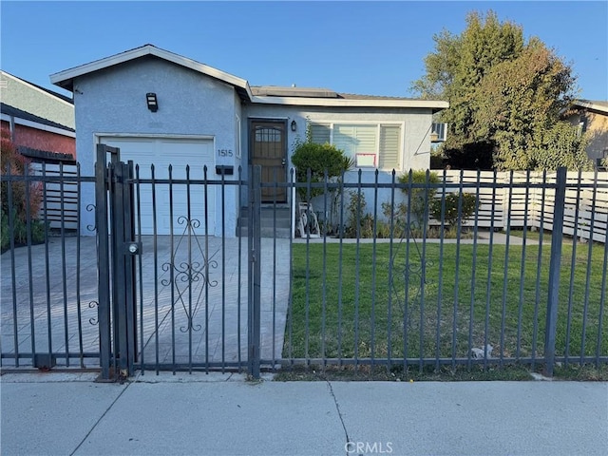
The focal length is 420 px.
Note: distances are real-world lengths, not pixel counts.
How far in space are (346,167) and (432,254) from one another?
328cm

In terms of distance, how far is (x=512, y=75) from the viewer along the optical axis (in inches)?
599

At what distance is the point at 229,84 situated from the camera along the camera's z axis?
957cm

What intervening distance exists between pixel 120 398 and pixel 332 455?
1583 millimetres

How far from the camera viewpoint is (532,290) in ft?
19.3

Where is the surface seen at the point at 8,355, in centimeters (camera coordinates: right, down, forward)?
(-238, 103, 339)

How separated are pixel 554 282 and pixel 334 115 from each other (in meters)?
9.10

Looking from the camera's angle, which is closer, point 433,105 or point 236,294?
point 236,294

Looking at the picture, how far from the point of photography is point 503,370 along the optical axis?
3.49 m

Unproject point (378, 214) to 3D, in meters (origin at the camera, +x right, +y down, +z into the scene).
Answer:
(2.08, -0.38, 11.77)

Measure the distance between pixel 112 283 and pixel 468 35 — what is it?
2004 cm

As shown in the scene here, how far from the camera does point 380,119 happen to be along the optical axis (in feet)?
38.7

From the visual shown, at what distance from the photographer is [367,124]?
38.9 feet

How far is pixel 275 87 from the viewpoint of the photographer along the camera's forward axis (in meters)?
13.8

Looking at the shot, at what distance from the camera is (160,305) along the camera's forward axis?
507 centimetres

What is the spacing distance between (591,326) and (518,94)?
13.2m

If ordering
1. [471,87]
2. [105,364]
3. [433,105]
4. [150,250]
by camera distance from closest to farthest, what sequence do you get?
[105,364], [150,250], [433,105], [471,87]

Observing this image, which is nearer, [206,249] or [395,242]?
[206,249]

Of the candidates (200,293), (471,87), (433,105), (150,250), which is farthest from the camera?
(471,87)

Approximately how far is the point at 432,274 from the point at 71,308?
508 cm

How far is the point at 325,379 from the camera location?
11.0 ft

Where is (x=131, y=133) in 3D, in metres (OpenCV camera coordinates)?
(-3.97, -2.18, 9.71)

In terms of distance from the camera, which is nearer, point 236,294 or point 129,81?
point 236,294
